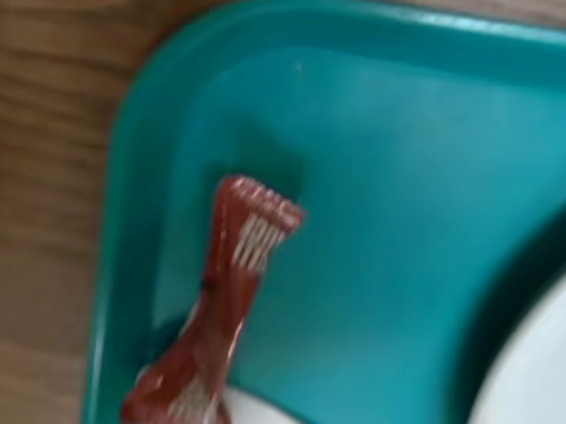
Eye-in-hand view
(1) Depth estimate for the spot at pixel (553,167), please. Measure in millimetres. A rough figure will do.
Solution: 173 mm
(2) I need the actual distance from the spot at pixel (175,94) to the spot at pixel (37,104), not the on-screen one. Measure in millimetres. A rough figure will do.
Solution: 43 mm
(3) Need depth of the spot at pixel (41,277) from the camera. Measure in millimetres. A rough figure will do.
Solution: 190 mm
(4) What distance separates the spot at pixel (37,104) from the camera? Measure in millimetres. A rough figure will do.
Solution: 173 mm
(5) Depth estimate for the spot at pixel (175,94), please. Measure in millimetres. A rough figure will do.
Solution: 163 mm
